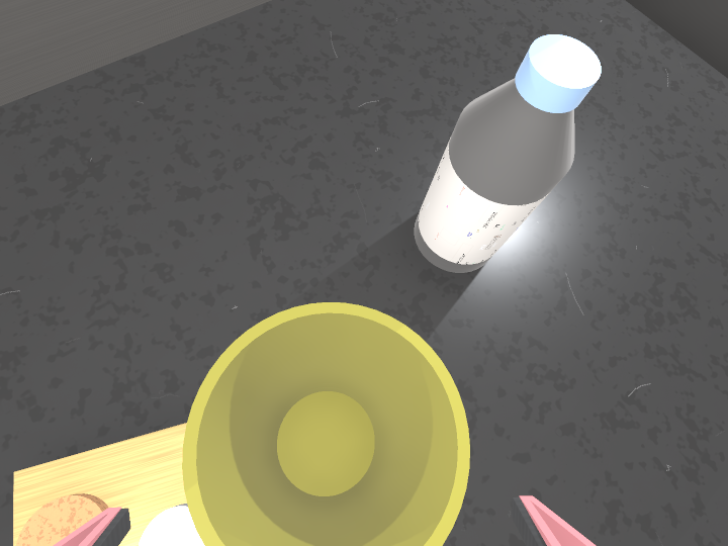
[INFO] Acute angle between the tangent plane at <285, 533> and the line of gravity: 7°
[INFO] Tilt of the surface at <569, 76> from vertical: 90°
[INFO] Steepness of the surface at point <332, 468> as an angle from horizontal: 0°
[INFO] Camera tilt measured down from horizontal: 67°
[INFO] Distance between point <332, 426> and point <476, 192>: 6.0 in
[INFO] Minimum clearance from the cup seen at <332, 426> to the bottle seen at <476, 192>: 3.6 in
